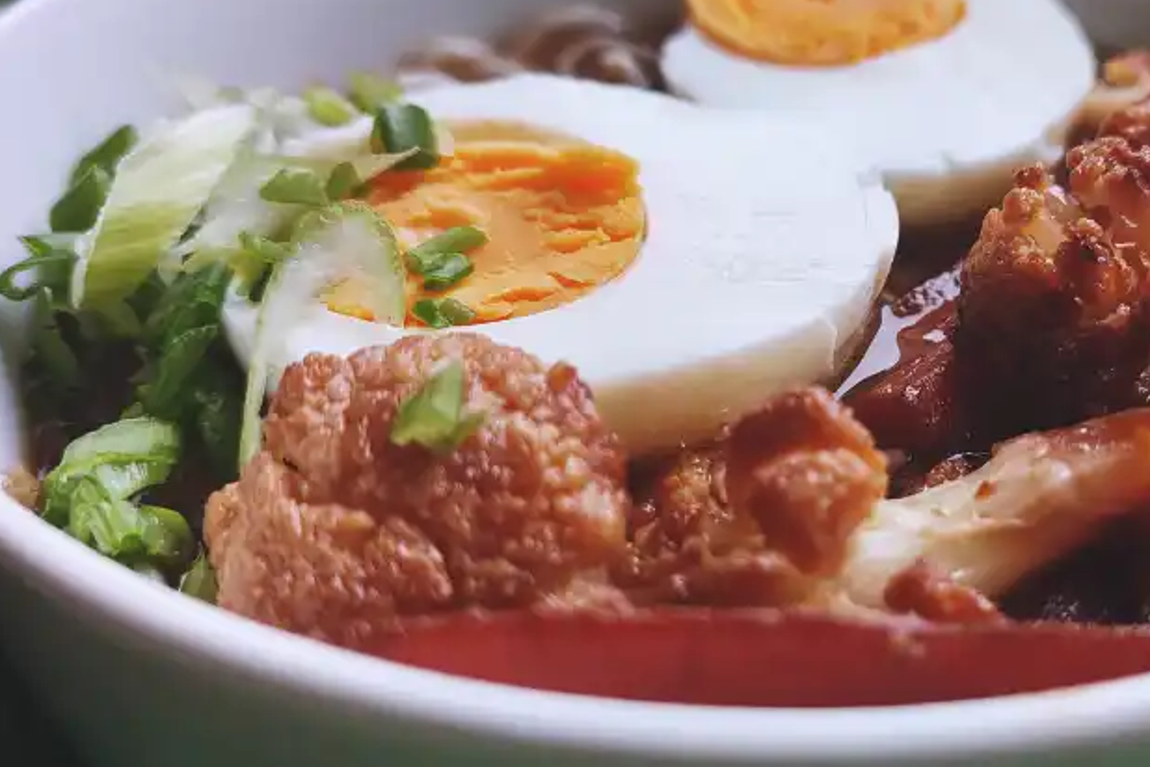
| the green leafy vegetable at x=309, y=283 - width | 11 mm. |
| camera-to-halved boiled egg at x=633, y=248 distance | 186 mm. |
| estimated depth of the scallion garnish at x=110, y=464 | 169 mm. |
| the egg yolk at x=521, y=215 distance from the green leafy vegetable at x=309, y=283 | 21 mm. |
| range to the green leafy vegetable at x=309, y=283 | 177 mm. |
